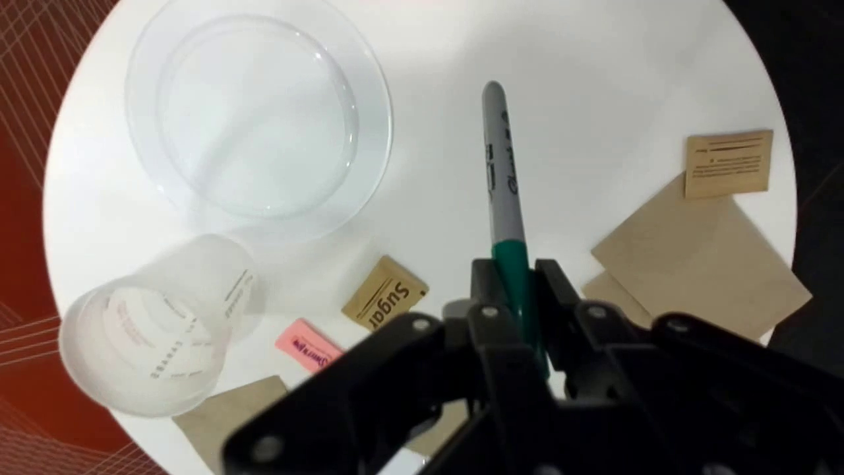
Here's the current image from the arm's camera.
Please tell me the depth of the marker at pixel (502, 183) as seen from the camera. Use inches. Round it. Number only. 7
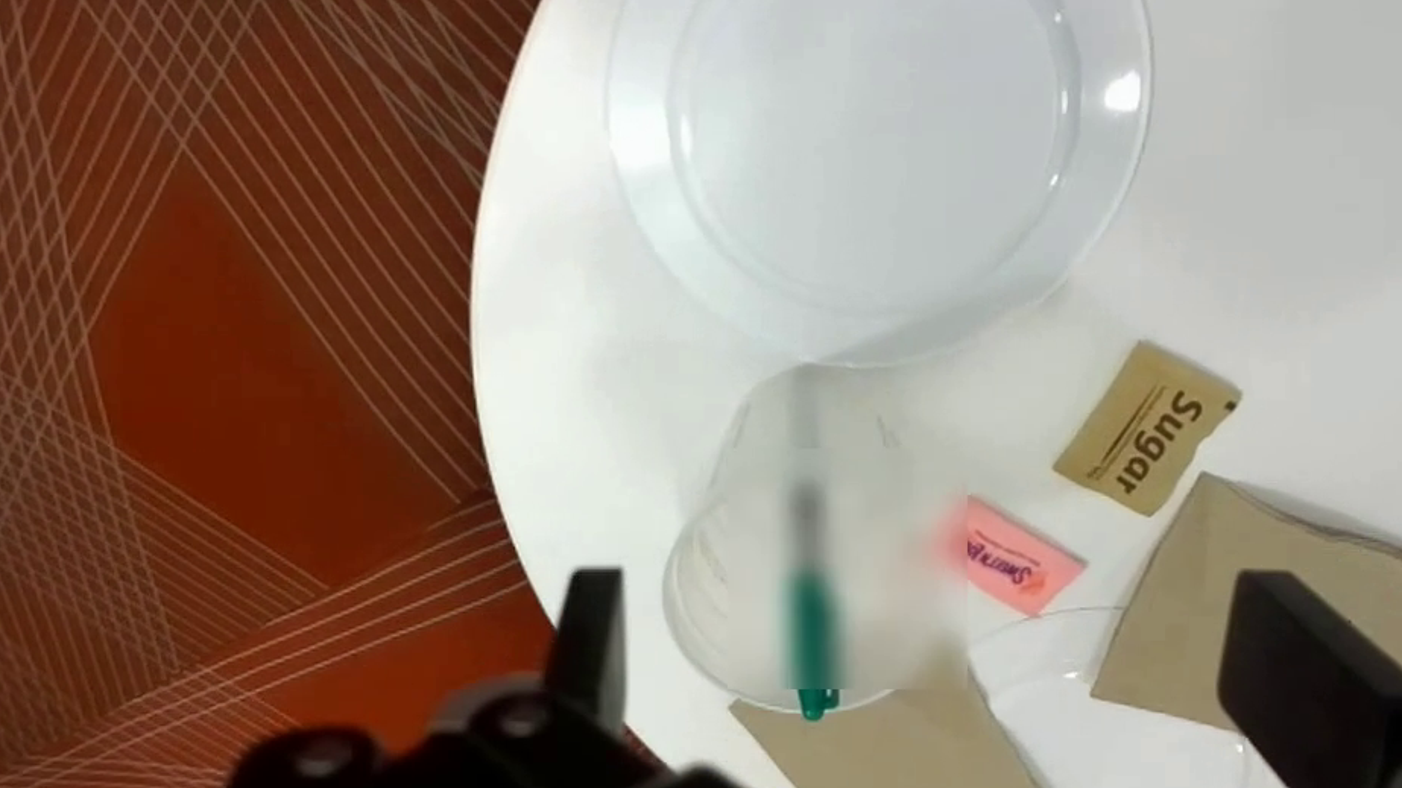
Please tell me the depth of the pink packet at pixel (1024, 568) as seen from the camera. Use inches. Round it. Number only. 19
